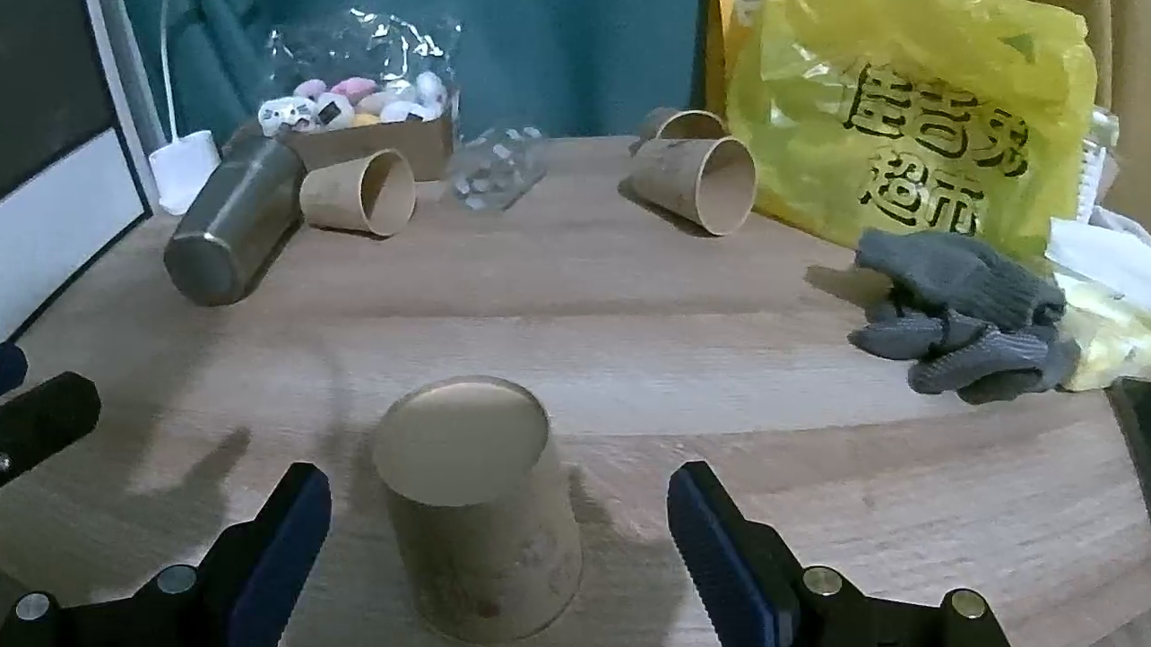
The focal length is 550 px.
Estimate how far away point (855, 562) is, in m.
0.17
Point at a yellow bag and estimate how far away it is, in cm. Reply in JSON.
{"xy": [887, 104], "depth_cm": 31.8}
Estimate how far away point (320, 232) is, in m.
0.47
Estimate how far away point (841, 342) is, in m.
0.28
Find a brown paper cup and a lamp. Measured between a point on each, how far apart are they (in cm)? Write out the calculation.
Brown paper cup: pixel (463, 455), depth ≈ 15.1 cm
Lamp: pixel (180, 164), depth ≈ 57.3 cm
Gap in the image plane ≈ 44.4 cm
Depth gap = 57.3 − 15.1 = 42.2 cm
Total distance = √(gap in the image plane² + depth gap²) = √(44.4² + 42.2²) = 61.3 cm
